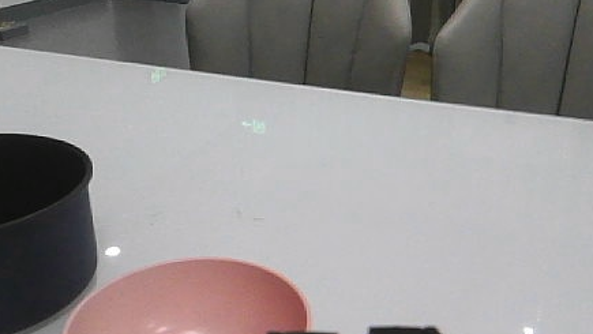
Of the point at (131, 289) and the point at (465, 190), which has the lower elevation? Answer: point at (465, 190)
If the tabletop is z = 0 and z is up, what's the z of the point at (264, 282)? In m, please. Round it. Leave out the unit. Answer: 0.05
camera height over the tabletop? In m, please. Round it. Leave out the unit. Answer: 0.29
